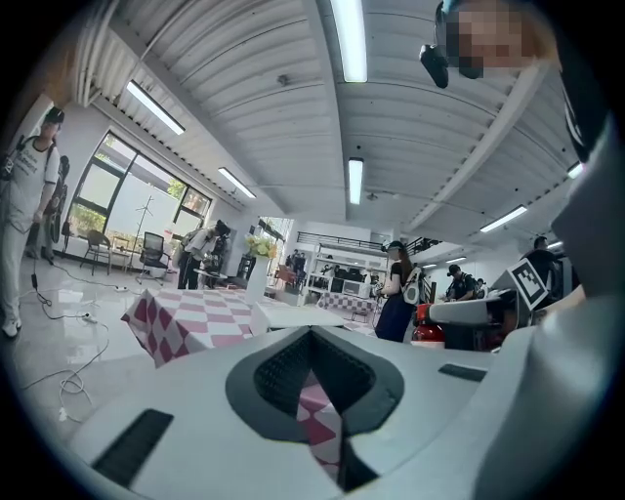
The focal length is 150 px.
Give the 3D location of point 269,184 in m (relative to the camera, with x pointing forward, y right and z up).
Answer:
(3.395, -1.097, 1.613)

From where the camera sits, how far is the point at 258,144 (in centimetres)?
218.8

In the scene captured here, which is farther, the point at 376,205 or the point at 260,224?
the point at 260,224

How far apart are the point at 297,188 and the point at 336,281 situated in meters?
2.401

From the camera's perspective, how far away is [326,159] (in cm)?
232.4

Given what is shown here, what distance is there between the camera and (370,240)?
14.192 feet

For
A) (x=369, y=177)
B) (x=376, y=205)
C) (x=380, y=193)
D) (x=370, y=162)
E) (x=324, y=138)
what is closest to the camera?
(x=324, y=138)

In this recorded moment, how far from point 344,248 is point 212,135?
373.2 centimetres

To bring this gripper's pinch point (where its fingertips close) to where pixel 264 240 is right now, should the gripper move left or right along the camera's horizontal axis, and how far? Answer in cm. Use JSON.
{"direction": "left", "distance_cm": 25.6}

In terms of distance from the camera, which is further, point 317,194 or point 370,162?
point 317,194

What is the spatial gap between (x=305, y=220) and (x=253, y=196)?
167.6cm

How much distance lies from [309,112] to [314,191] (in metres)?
1.932

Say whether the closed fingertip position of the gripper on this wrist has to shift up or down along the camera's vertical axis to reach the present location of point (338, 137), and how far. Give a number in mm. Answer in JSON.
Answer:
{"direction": "up", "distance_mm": 1487}

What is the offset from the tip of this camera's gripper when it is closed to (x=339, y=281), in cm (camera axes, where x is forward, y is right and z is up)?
(234.1, 43.1, -50.0)

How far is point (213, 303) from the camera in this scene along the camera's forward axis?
49.6cm

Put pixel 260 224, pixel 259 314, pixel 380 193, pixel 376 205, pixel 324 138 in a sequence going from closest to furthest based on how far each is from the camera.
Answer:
pixel 259 314 → pixel 324 138 → pixel 380 193 → pixel 376 205 → pixel 260 224

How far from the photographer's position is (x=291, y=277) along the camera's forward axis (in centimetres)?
550.9

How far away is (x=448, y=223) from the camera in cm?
312.2

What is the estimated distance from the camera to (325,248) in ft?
13.134

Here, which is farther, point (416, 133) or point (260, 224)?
point (260, 224)

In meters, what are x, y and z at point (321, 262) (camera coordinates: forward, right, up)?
(3.910, 0.221, -0.348)

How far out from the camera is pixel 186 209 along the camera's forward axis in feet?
11.190

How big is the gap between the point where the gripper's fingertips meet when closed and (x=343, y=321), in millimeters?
370

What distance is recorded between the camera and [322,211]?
4386mm

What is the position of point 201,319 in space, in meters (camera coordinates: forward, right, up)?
(0.336, -0.317, -0.201)

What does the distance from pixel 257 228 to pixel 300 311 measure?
5049 millimetres

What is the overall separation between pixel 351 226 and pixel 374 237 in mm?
845
